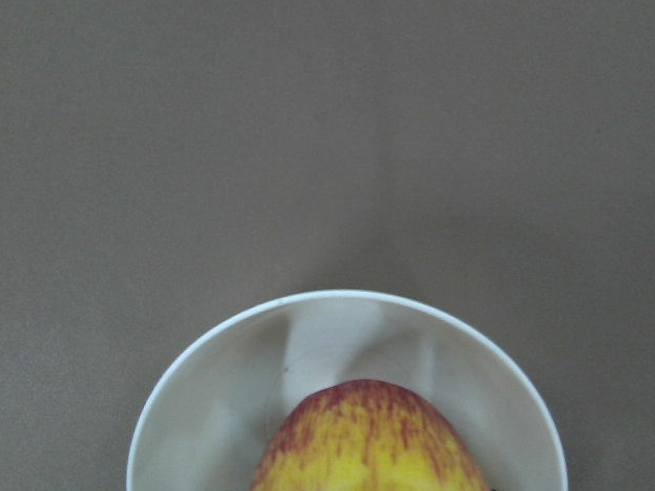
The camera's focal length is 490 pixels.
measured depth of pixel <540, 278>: 17 cm.
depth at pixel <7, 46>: 17 cm.
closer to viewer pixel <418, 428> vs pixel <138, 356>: Pixel <418, 428>.
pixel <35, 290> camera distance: 18 cm.
